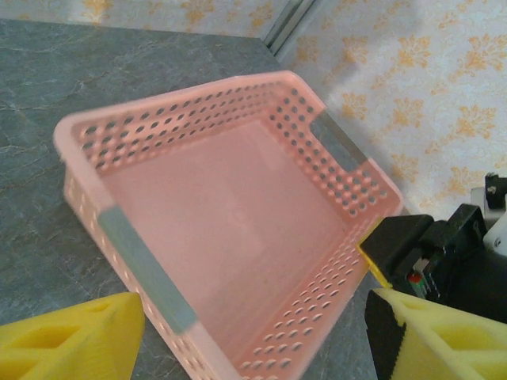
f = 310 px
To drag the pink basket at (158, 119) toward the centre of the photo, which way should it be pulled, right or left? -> Right
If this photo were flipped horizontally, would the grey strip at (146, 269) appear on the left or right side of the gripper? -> Right
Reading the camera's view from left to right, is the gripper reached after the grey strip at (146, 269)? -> Yes
